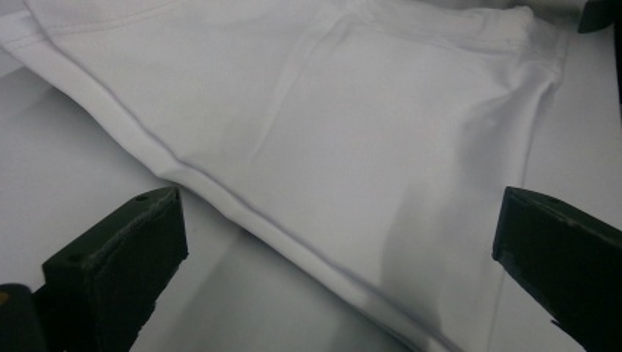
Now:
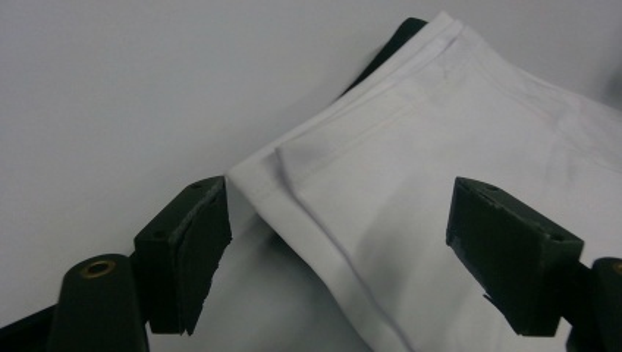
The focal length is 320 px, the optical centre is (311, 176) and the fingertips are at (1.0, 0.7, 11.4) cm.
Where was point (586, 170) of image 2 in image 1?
[360, 34]
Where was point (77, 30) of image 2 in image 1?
out of view
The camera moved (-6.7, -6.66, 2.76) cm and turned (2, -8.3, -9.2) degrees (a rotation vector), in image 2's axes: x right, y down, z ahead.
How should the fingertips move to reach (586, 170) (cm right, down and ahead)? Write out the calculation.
In image 1: (360, 34)
Lens distortion: small
Corrected for the turn = (360, 34) rotated by (-2, 8.3, 9.2) degrees = (430, 56)
Disparity in x = 430 − 586 = -156 px
Pixels from centre = 430 − 311 = 119 px
Depth = (focal length × move right − pixels from centre × move ahead) / disparity = (320 × (-6.7) − 119 × 2.76) / (-156) = (-2144 − 328.44) / (-156) = -2472.44 / (-156) = 15.8 cm
Right of the camera ≈ 13.8 cm
Down from the camera ≈ -0.3 cm
Offset = (right, down, depth) − fingertips = (13.8, -0.3, 15.8) − (1.0, 0.7, 11.4) = (12.8, -1.0, 4.4) cm
Between the fingers? no
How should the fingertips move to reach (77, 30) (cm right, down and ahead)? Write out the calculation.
In image 1: out of view, so can't triangulate
Estimated depth ≈ 19.1 cm
Right of the camera ≈ -14.2 cm
Down from the camera ≈ -8.9 cm
Offset = (right, down, depth) − fingertips = (-14.2, -8.9, 19.1) − (1.0, 0.7, 11.4) = (-15.2, -9.6, 7.7) cm
Between the fingers? no
